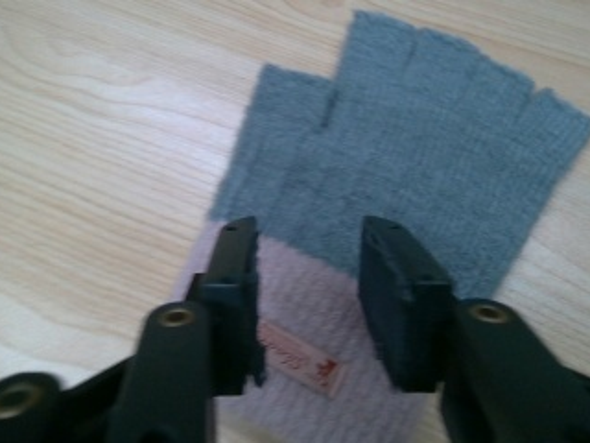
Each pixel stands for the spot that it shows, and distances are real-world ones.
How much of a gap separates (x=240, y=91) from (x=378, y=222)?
9.3 cm

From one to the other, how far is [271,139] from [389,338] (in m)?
0.10

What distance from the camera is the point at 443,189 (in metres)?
0.14

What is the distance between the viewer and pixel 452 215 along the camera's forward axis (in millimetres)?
142

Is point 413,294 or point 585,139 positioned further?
point 585,139

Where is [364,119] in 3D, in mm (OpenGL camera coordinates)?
(26, 39, -154)

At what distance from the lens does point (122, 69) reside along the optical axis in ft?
0.54

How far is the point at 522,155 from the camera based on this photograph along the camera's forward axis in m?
0.15

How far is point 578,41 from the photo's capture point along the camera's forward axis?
6.39 inches

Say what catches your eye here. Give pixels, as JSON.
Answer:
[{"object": "small sewn label", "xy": [301, 359]}]

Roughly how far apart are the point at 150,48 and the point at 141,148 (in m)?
0.05

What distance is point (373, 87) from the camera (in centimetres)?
15.8

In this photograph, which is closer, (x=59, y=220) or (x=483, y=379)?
(x=483, y=379)

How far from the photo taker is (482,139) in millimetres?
150

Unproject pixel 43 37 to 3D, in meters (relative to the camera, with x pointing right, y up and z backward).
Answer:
(-0.111, 0.081, -0.171)

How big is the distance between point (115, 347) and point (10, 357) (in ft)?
0.12

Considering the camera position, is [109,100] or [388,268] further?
[109,100]

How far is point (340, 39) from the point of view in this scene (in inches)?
6.56
